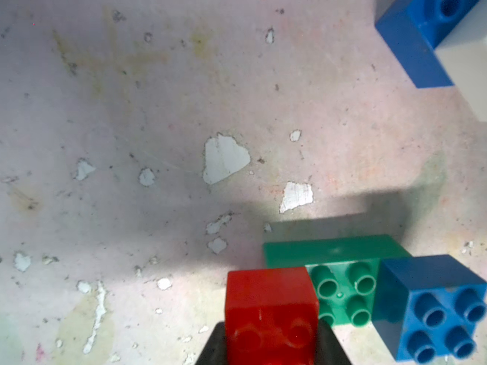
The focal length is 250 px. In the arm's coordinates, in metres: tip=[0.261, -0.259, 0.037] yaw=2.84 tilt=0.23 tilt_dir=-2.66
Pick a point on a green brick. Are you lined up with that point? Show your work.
Green brick: at (342, 287)
Spot straight below the gripper: (271, 324)
Gap right in the picture: about 0.030 m
Gap up in the picture: about 0.006 m
Picture right, in the arm's axes = (cos(yaw), sin(yaw)) = (cos(2.84), sin(2.84)) = (-0.955, 0.297)
Picture up, in the arm's axes = (-sin(yaw), cos(yaw)) = (-0.297, -0.955)
Move = gap right * picture right + gap up * picture up = 0.030 * (-0.955, 0.297) + 0.006 * (-0.297, -0.955) = (-0.030, 0.003) m
New position = tip + move = (0.261, -0.259) + (-0.030, 0.003) = (0.231, -0.256) m
Length of the move = sqrt((-0.030)^2 + 0.003^2) = 0.030 m
Lined up (within 0.02 m)? 0.030 >= 0.02, so no
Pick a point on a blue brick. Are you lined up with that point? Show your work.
Blue brick: at (431, 306)
Spot straight below the gripper: (271, 324)
Gap right in the picture: about 0.053 m
Gap up in the picture: about 0.013 m
Picture right, in the arm's axes = (cos(yaw), sin(yaw)) = (cos(2.84), sin(2.84)) = (-0.955, 0.297)
Picture up, in the arm's axes = (-sin(yaw), cos(yaw)) = (-0.297, -0.955)
Move = gap right * picture right + gap up * picture up = 0.053 * (-0.955, 0.297) + 0.013 * (-0.297, -0.955) = (-0.054, 0.003) m
New position = tip + move = (0.261, -0.259) + (-0.054, 0.003) = (0.207, -0.256) m
Length of the move = sqrt((-0.054)^2 + 0.003^2) = 0.054 m
Lined up (within 0.02 m)? 0.054 >= 0.02, so no
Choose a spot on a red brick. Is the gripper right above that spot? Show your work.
Red brick: at (269, 299)
Spot straight below the gripper: (271, 324)
Gap right in the picture: about -0.002 m
Gap up in the picture: about 0.018 m
Picture right, in the arm's axes = (cos(yaw), sin(yaw)) = (cos(2.84), sin(2.84)) = (-0.955, 0.297)
Picture up, in the arm's axes = (-sin(yaw), cos(yaw)) = (-0.297, -0.955)
Move = gap right * picture right + gap up * picture up = -0.002 * (-0.955, 0.297) + 0.018 * (-0.297, -0.955) = (-0.003, -0.018) m
New position = tip + move = (0.261, -0.259) + (-0.003, -0.018) = (0.258, -0.277) m
Length of the move = sqrt((-0.003)^2 + (-0.018)^2) = 0.018 m
Lined up (within 0.02 m)? 0.018 < 0.02, so yes
